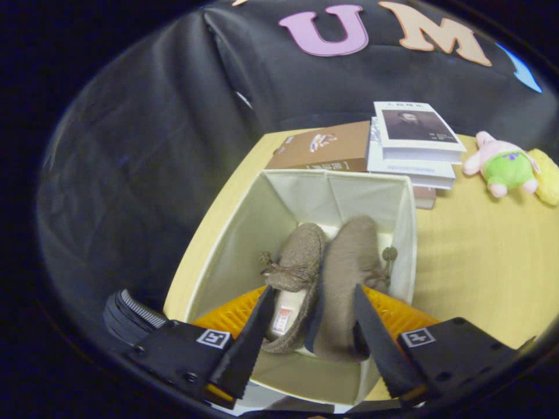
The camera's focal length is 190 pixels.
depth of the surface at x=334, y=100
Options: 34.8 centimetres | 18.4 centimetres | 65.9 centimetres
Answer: 65.9 centimetres
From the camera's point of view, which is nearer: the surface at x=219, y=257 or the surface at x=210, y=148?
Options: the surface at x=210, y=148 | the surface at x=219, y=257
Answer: the surface at x=219, y=257
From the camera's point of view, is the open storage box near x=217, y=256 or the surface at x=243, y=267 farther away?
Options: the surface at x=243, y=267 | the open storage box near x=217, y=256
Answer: the surface at x=243, y=267
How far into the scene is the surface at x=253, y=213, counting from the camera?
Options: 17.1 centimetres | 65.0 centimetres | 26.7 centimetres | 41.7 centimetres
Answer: 26.7 centimetres
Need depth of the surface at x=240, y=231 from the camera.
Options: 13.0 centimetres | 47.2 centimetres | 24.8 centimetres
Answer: 24.8 centimetres
